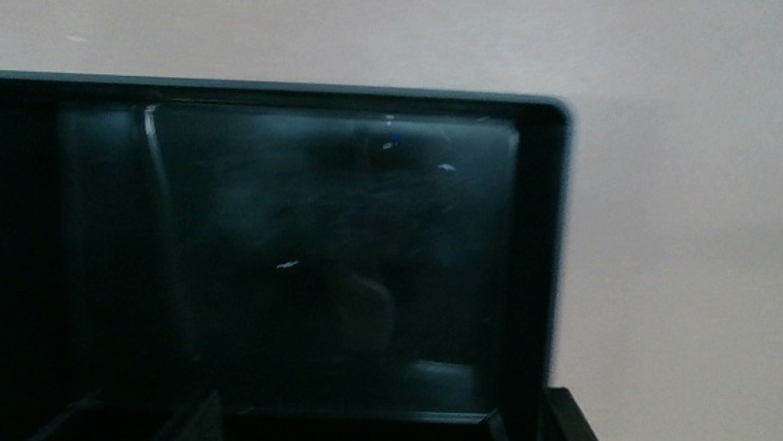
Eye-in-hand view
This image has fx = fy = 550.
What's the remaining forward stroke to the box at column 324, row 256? Something like 21.6 cm.
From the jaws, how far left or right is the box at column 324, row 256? Best guess: 5.2 cm left.
